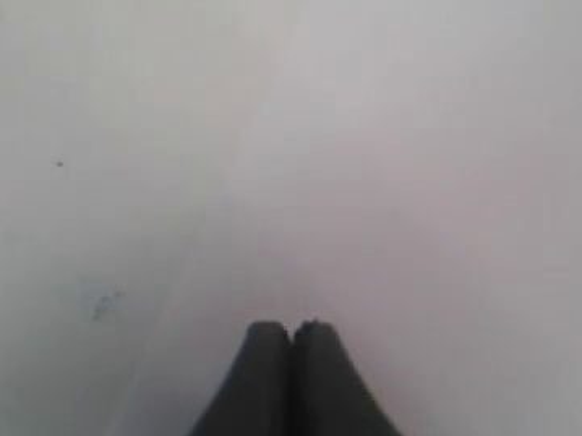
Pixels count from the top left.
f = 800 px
Estimate the true distance between point column 102, row 143 and point column 461, row 31. Tell me briefly.
Answer: Roughly 0.089 m in a straight line.
depth of point column 115, row 365
Tell me briefly.
Answer: Looks like 0.126 m.
Can you tell me whether point column 120, row 13 or point column 55, row 273 is closer to the camera? Tell me briefly.
Answer: It looks like point column 55, row 273 is nearer.
Distance of point column 461, row 31 from the lens? Tell me briefly.
Answer: About 0.182 m.
